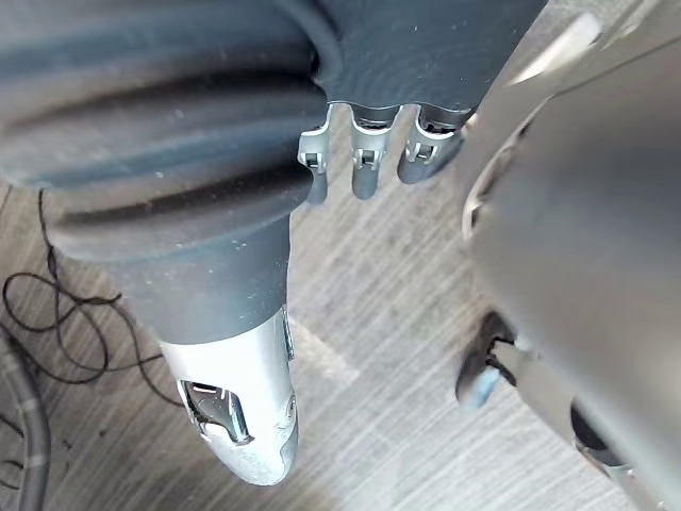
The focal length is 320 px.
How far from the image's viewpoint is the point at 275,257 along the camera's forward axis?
6.2cm

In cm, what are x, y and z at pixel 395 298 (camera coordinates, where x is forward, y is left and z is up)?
(61.9, -12.4, -6.0)

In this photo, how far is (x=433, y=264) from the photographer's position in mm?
593

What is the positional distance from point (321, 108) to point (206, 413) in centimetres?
6.7

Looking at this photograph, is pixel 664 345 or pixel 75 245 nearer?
pixel 75 245

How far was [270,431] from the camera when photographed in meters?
0.074

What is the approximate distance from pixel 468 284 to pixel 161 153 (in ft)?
2.052

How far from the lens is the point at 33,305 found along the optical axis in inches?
27.06

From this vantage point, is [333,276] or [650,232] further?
[333,276]

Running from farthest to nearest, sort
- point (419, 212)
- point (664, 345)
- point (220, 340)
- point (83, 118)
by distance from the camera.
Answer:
1. point (419, 212)
2. point (664, 345)
3. point (220, 340)
4. point (83, 118)

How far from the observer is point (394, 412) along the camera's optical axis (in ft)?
2.295

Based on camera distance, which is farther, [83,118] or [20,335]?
[20,335]

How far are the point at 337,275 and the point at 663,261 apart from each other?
1.721ft

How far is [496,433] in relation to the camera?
2.285 ft

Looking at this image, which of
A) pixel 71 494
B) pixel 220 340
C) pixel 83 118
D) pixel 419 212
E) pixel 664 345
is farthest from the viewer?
pixel 71 494

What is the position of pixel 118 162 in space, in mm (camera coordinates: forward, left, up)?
(40, 26, 13)

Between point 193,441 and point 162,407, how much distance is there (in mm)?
113

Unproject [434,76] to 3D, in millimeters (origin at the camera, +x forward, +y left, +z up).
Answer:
(84, -27, 50)

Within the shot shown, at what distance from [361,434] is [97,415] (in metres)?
0.629

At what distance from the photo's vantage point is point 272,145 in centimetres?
5.3

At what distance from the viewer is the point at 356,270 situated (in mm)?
608

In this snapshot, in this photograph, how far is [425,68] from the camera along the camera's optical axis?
0.081 metres

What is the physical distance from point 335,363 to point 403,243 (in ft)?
0.947
